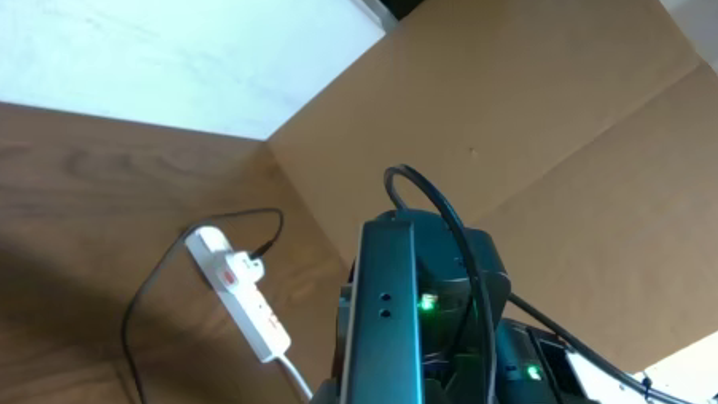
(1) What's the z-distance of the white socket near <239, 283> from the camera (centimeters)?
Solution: 68.8
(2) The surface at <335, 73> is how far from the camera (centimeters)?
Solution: 107.0
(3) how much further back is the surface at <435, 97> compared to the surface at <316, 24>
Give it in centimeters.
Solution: 13.1
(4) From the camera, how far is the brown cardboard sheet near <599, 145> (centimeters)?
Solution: 89.0
